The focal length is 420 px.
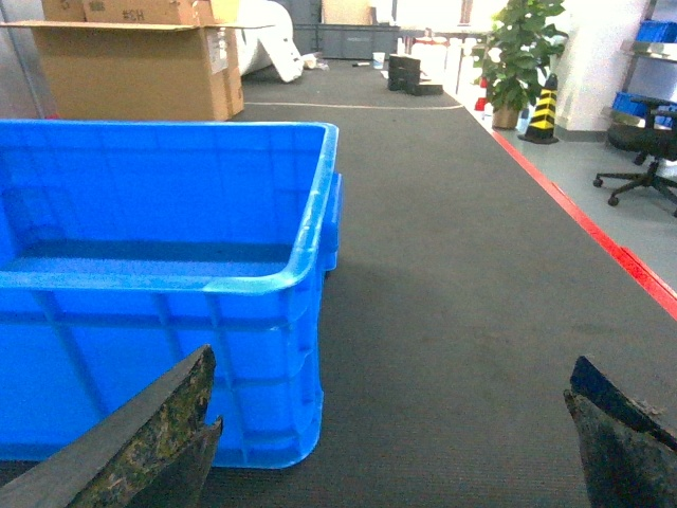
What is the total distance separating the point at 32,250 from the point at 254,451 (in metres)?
0.454

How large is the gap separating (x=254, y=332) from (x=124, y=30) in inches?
43.40

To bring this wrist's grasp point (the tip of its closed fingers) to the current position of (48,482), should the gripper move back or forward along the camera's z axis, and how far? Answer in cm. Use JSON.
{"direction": "back", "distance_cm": 4.1}

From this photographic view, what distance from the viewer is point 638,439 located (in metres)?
0.078

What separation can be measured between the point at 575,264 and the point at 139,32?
3.629 ft

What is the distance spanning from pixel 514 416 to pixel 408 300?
0.178m

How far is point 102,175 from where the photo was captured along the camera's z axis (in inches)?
20.58

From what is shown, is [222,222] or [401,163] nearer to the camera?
[222,222]

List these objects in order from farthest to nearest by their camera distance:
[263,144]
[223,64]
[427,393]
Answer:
[223,64], [263,144], [427,393]

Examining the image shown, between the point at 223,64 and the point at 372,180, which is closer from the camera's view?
the point at 372,180

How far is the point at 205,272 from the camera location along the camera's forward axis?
1.682ft

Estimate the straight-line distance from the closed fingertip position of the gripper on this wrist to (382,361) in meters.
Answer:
0.315

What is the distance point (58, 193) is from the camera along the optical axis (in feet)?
1.762

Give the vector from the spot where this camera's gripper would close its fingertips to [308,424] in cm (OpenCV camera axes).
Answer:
(-3.6, 9.5, 20.6)

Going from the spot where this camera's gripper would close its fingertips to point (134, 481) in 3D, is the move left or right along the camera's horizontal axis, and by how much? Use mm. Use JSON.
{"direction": "left", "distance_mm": 43}

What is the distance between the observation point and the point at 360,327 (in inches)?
17.70

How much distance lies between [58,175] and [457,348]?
1.697 ft

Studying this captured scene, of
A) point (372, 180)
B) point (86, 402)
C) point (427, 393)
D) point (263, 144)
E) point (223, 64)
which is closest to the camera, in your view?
point (86, 402)

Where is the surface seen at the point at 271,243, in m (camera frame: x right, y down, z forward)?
(-0.099, -0.025, 0.563)

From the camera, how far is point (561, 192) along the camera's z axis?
31.69 inches

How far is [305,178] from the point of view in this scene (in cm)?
51.6

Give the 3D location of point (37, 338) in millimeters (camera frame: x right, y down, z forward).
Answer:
(-176, 43, 241)

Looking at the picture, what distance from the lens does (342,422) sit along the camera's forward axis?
1.137 feet

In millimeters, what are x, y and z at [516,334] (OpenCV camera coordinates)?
(179, 76, 443)

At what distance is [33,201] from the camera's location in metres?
0.544

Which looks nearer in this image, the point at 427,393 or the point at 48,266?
the point at 427,393

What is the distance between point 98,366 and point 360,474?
19.2 cm
